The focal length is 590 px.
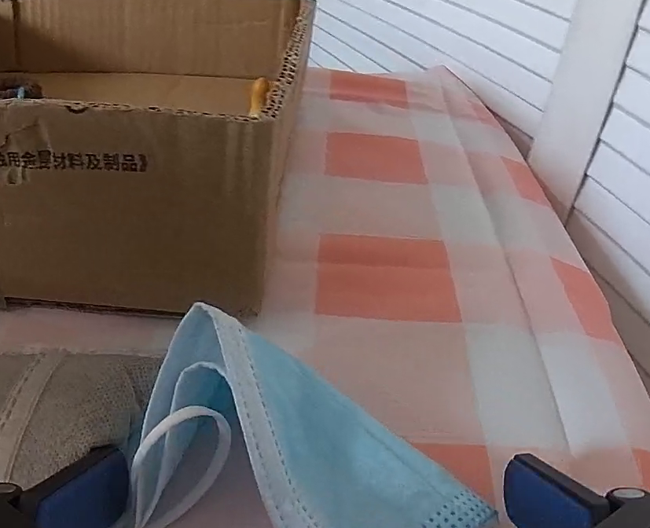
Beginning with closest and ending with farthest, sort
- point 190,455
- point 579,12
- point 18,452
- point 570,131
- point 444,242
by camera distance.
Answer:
point 18,452, point 190,455, point 444,242, point 579,12, point 570,131

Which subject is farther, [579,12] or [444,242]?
[579,12]

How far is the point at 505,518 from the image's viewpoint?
0.475 feet

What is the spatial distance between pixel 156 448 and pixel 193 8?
312 millimetres

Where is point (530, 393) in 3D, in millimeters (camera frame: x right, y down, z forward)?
(70, 43, 187)

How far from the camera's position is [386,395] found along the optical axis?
18.0 cm

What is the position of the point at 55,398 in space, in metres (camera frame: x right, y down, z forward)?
(-0.072, 0.035, 0.142)

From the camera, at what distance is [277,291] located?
0.707ft

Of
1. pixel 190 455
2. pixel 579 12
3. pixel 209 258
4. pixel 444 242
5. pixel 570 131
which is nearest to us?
pixel 190 455

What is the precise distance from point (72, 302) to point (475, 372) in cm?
14.1

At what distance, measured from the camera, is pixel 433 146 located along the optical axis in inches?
13.42

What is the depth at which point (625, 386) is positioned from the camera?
194 mm

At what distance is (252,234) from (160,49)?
9.96 inches

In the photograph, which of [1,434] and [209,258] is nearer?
[1,434]

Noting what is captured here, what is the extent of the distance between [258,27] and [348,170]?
0.443ft

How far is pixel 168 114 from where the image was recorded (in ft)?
0.496

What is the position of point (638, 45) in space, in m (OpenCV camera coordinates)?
(0.174, -0.126, 0.278)

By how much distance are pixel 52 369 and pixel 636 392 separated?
0.653 ft

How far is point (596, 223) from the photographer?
0.330m

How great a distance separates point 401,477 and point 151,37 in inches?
13.30

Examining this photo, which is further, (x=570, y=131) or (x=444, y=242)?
(x=570, y=131)

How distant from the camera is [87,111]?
0.150 meters

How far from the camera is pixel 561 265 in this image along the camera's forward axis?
254mm
